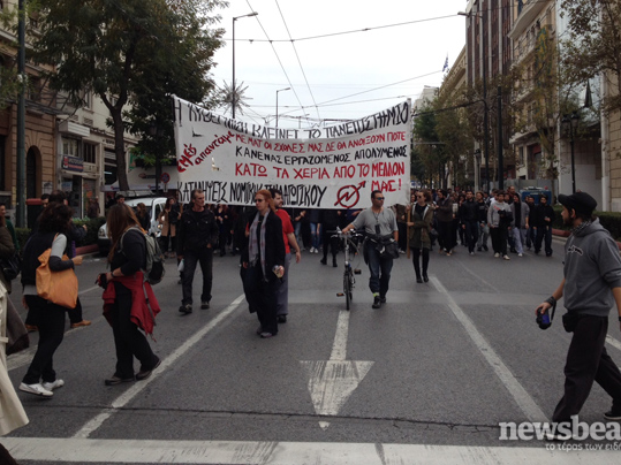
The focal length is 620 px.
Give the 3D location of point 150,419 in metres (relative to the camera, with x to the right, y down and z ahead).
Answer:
(-1.19, 1.39, 4.64)

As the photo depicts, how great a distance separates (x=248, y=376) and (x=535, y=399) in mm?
2476

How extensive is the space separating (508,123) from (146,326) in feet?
141

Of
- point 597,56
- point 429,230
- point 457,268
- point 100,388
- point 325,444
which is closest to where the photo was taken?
point 325,444

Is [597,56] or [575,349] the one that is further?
[597,56]

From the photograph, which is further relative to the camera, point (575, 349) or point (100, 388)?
point (100, 388)

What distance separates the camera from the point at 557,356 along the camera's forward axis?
20.6 feet

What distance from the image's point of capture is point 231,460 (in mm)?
3856

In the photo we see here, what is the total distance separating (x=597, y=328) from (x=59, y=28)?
73.9 feet

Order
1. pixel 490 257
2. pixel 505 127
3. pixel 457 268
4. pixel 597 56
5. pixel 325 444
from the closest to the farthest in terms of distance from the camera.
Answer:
pixel 325 444, pixel 457 268, pixel 490 257, pixel 597 56, pixel 505 127

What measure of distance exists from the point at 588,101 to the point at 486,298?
2149 cm

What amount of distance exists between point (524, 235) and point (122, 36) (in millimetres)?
15393

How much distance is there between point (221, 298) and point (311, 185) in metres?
2.39

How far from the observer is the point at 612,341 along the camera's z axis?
702 centimetres

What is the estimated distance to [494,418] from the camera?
4537 mm

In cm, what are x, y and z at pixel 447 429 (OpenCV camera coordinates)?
(96, 138, 433)

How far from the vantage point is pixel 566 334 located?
24.0 ft

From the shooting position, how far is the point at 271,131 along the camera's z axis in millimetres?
10022

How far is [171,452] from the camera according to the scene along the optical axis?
3.99 m

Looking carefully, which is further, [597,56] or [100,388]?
[597,56]

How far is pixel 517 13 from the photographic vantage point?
160ft

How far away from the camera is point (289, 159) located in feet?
32.7

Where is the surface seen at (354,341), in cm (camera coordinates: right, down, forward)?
(50, 124, 707)
